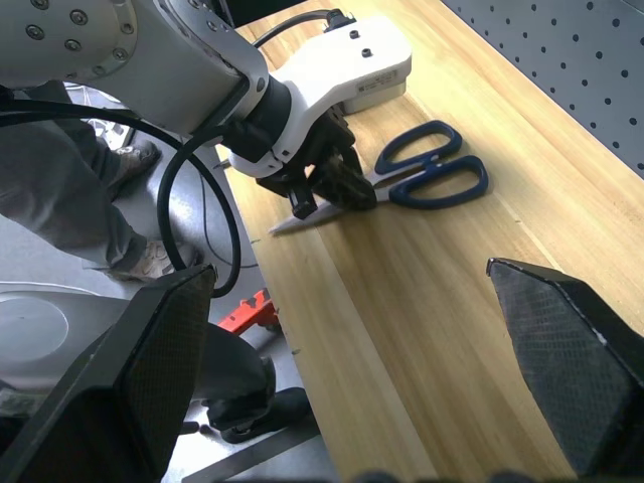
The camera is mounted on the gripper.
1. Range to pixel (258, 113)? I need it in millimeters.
228mm
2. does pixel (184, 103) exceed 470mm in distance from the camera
no
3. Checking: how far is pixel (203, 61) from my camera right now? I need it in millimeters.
195mm
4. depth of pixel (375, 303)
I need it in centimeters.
29.2cm
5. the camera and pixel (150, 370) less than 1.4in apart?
no
